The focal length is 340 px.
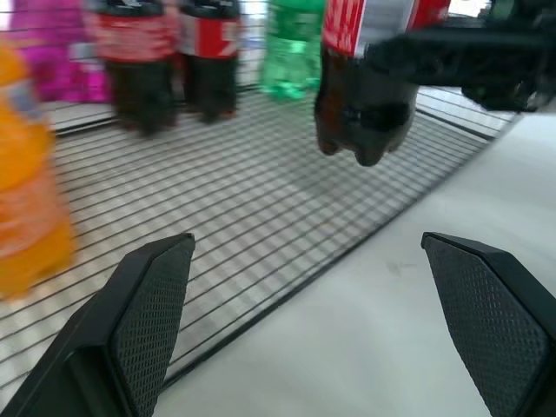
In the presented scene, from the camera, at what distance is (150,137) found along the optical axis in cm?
31.9

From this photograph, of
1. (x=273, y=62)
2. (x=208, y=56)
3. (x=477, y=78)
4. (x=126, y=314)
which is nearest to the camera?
(x=126, y=314)

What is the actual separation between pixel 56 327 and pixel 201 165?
6.36 inches

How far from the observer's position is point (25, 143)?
0.498ft

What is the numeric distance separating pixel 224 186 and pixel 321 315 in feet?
0.430

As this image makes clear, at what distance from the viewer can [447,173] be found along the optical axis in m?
0.310

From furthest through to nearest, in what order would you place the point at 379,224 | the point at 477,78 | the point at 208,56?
1. the point at 208,56
2. the point at 379,224
3. the point at 477,78

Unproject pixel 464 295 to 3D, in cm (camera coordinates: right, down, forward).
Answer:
(4.5, 2.1, 8.2)

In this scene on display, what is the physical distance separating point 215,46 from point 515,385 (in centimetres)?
30.7

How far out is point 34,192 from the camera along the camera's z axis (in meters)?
0.159

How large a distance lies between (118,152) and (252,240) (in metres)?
0.155

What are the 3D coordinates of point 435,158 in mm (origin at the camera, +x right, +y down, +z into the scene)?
(153, -50, 330)

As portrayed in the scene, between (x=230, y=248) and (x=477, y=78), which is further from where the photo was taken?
(x=230, y=248)

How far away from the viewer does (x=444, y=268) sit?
0.091m

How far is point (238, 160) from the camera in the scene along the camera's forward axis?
0.301m

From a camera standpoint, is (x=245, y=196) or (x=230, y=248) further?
(x=245, y=196)

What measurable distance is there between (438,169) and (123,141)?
0.289 meters

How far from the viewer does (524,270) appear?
72mm

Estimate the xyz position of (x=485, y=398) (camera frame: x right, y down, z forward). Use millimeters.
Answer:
(45, 41, 73)

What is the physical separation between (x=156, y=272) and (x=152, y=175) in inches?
8.39

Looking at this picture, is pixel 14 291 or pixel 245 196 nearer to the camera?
pixel 14 291

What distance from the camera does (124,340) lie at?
0.062m

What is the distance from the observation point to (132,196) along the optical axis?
25.2cm
